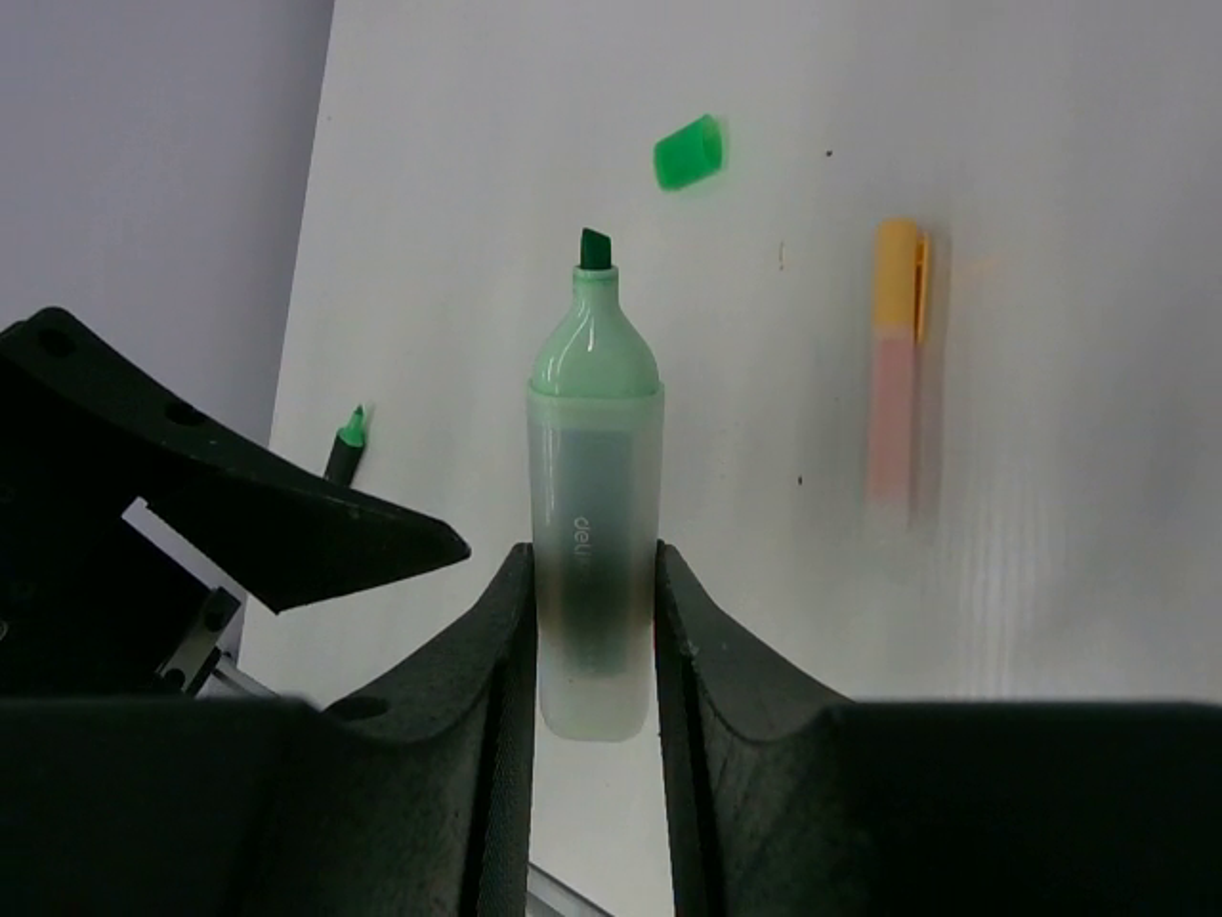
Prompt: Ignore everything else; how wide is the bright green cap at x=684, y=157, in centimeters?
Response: My estimate is 3 cm.

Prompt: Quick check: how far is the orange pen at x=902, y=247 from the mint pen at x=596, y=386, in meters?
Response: About 0.19 m.

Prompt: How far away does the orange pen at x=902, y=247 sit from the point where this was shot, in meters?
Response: That's 0.26 m.

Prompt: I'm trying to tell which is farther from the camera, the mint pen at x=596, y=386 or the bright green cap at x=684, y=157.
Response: Probably the bright green cap.

